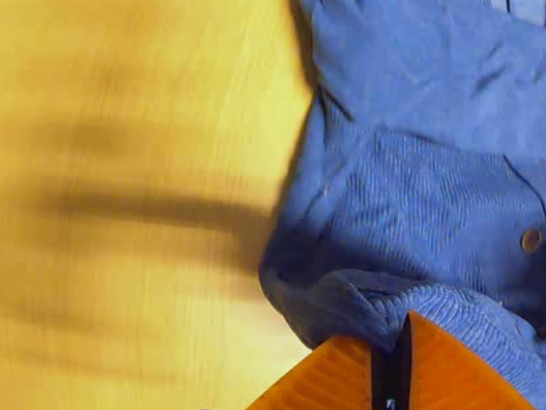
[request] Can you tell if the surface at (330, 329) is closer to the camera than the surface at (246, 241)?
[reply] Yes.
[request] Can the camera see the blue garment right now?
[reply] Yes.
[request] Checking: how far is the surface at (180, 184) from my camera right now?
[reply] Approximately 30.4 cm.
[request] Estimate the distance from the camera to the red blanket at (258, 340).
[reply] No red blanket in view.
